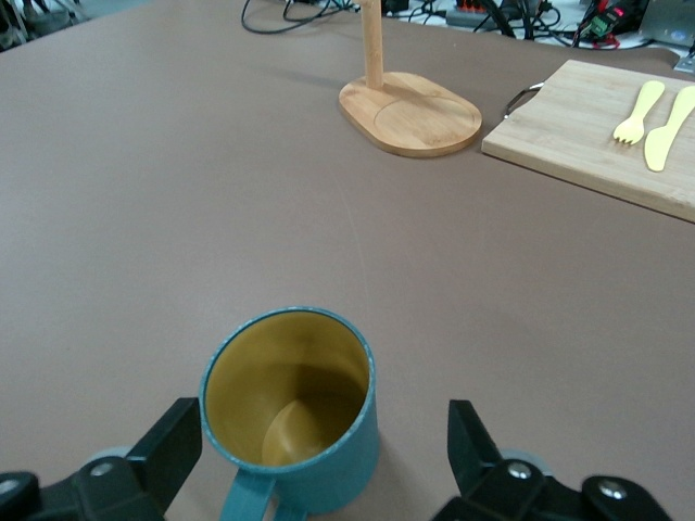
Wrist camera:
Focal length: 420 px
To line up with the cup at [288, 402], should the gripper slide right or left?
left
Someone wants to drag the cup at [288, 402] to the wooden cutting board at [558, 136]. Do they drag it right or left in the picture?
right
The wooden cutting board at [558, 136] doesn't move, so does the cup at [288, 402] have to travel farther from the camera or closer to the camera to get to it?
farther
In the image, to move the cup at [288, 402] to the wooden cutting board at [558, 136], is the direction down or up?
up
